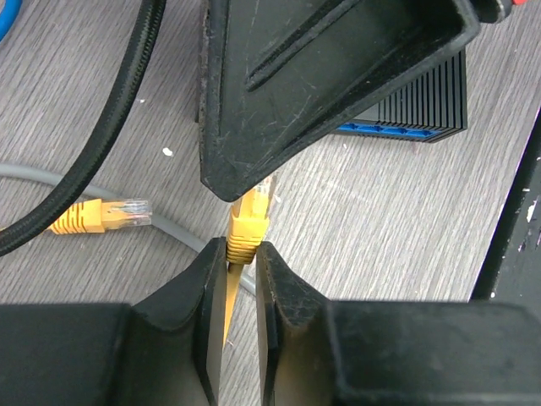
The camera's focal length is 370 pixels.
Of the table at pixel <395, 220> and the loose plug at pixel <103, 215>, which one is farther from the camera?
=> the table
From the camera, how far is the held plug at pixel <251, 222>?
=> approx. 13.0 cm
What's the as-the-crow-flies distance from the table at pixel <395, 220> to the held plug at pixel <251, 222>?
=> approx. 11.3 cm
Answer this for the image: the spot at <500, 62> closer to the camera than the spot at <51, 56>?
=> no
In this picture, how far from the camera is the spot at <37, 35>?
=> approx. 17.3 cm
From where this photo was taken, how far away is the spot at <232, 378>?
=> approx. 18.1 cm
